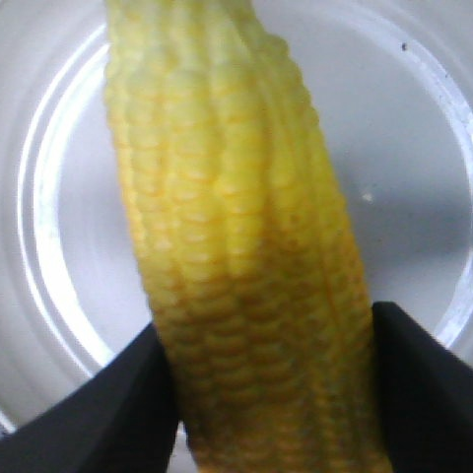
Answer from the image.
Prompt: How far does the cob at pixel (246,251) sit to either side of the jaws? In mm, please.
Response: Left: 6 mm

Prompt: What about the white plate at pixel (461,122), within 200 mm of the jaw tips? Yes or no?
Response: Yes

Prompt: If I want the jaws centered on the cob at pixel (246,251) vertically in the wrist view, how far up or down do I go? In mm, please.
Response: Up: 35 mm

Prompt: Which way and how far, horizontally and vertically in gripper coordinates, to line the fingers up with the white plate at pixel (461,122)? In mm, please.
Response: Right: 57 mm; up: 44 mm

